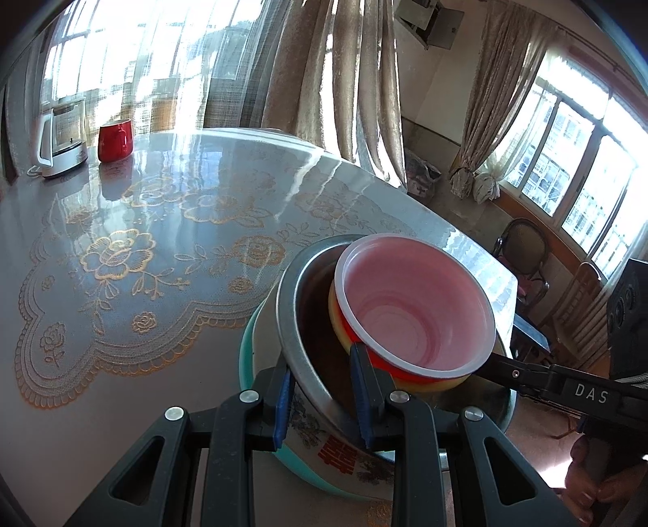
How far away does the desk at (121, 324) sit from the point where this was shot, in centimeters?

14.6cm

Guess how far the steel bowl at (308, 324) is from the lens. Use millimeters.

138mm

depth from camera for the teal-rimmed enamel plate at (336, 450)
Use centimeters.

10.7cm

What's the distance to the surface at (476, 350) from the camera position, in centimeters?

12.7cm

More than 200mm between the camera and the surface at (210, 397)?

no

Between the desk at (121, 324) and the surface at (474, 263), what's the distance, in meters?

0.534m

